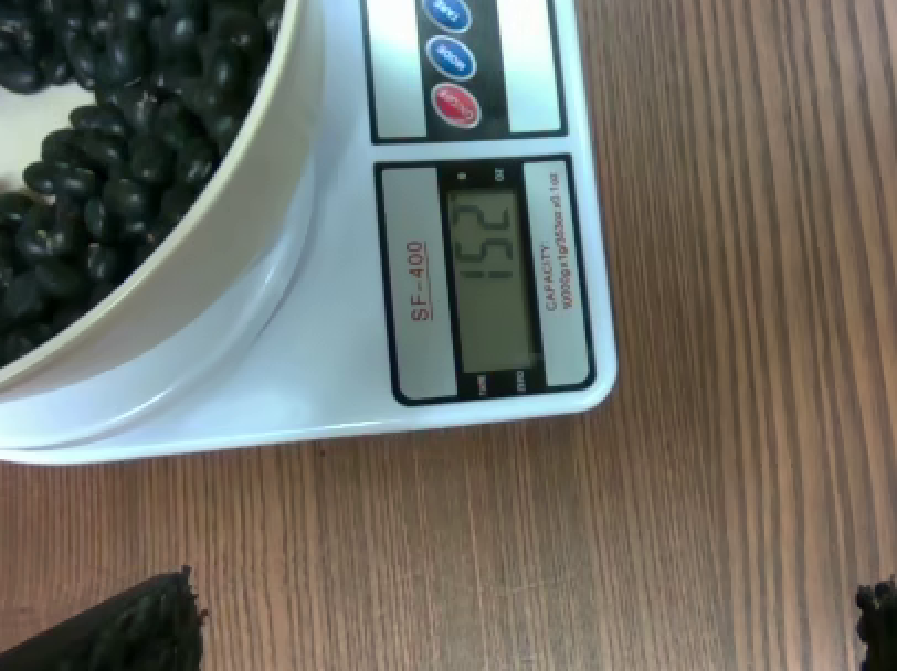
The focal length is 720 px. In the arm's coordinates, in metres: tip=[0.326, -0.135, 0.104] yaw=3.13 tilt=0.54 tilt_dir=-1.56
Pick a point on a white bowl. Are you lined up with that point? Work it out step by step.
White bowl: pixel (230, 228)
Where the gripper would land: (552, 509)
Offset right in the picture ≈ -0.057 m
Offset up in the picture ≈ 0.059 m
Picture right, in the arm's axes = (cos(yaw), sin(yaw)) = (cos(3.13), sin(3.13)) = (-1.000, 0.012)
Picture up, in the arm's axes = (-sin(yaw), cos(yaw)) = (-0.012, -1.000)
Move = offset right * picture right + offset up * picture up = -0.057 * (-1.000, 0.012) + 0.059 * (-0.012, -1.000) = (0.056, -0.060) m
New position = tip + move = (0.326, -0.135) + (0.056, -0.060) = (0.382, -0.195) m
Distance to move = sqrt(0.056^2 + (-0.060)^2) = 0.082 m
Lined up (within 0.02 m)? 0.082 >= 0.02, so no
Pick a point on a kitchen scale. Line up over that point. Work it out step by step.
Kitchen scale: pixel (412, 318)
Where the gripper would land: (552, 509)
Offset right in the picture ≈ -0.039 m
Offset up in the picture ≈ 0.054 m
Picture right, in the arm's axes = (cos(yaw), sin(yaw)) = (cos(3.13), sin(3.13)) = (-1.000, 0.012)
Picture up, in the arm's axes = (-sin(yaw), cos(yaw)) = (-0.012, -1.000)
Move = offset right * picture right + offset up * picture up = -0.039 * (-1.000, 0.012) + 0.054 * (-0.012, -1.000) = (0.038, -0.054) m
New position = tip + move = (0.326, -0.135) + (0.038, -0.054) = (0.364, -0.189) m
Distance to move = sqrt(0.038^2 + (-0.054)^2) = 0.066 m
Already lined up (within 0.02 m)? 0.066 >= 0.02, so no
